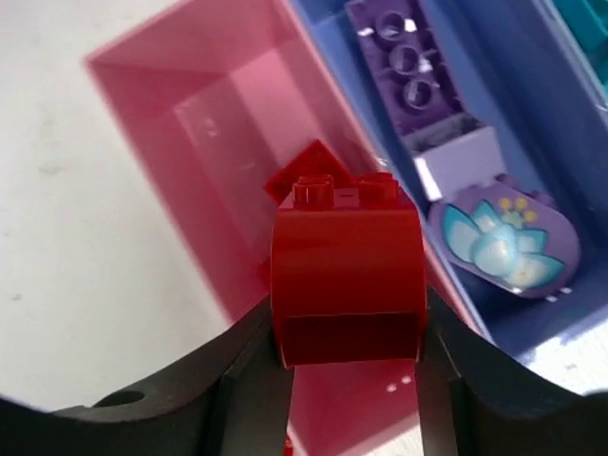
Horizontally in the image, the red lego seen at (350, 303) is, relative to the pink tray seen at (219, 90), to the right.
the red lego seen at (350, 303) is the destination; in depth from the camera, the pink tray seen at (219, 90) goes closer
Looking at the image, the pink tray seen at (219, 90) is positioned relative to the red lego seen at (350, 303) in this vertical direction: up.
